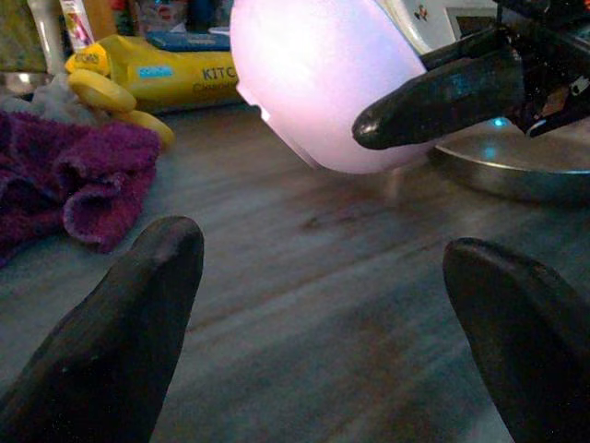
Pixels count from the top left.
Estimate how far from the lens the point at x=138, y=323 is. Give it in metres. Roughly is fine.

0.06 meters.

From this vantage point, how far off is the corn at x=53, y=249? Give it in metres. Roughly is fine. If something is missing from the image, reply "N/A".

N/A

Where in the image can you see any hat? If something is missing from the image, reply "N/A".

N/A

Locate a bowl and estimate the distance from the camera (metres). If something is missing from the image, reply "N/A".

x=324, y=83, 0.15 meters

